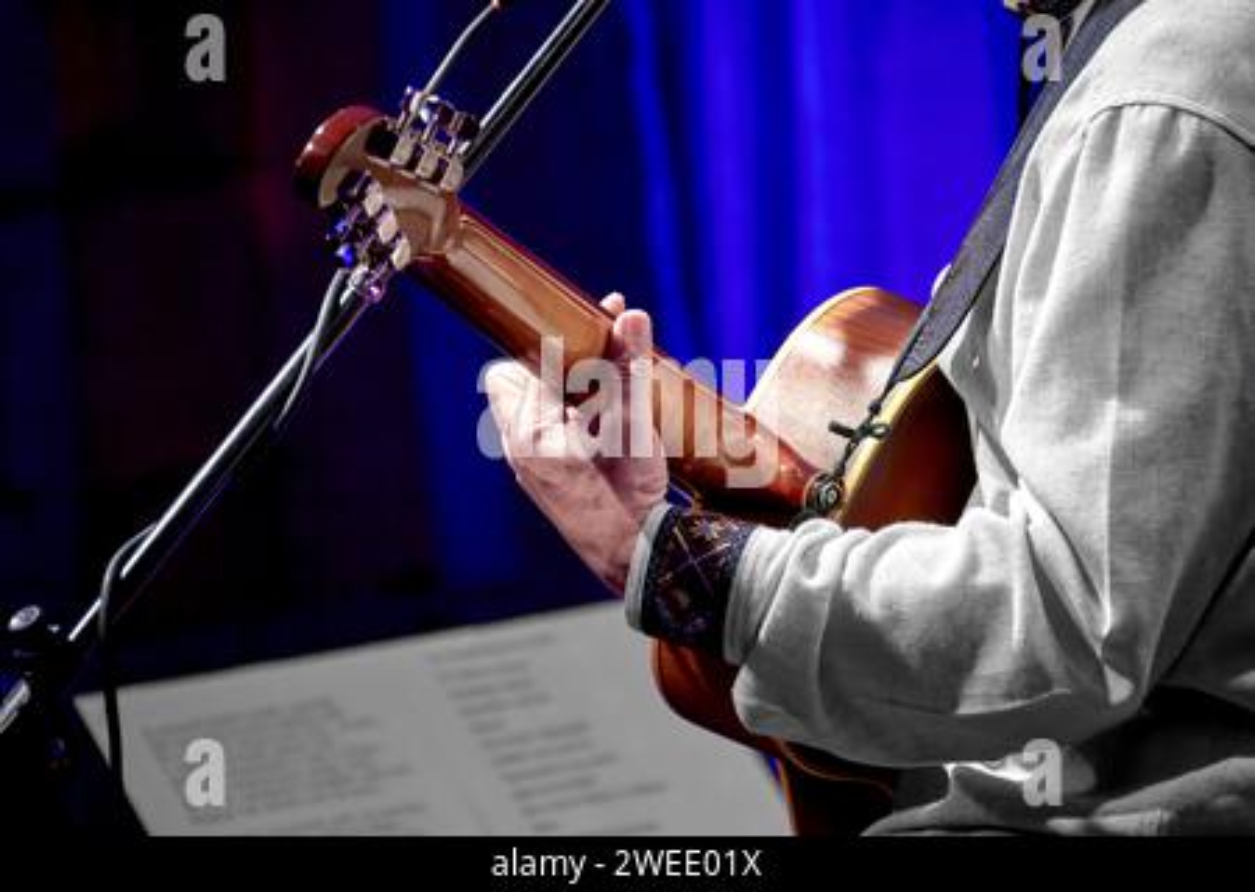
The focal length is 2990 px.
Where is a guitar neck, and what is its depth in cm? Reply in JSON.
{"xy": [584, 333], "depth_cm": 209.8}
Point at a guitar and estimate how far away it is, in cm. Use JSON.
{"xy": [732, 436], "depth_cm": 218.4}
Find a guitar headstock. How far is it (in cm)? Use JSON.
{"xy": [389, 185], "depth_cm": 199.6}
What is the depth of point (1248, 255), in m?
1.742
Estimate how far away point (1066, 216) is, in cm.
177.6
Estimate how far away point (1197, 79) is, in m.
1.759
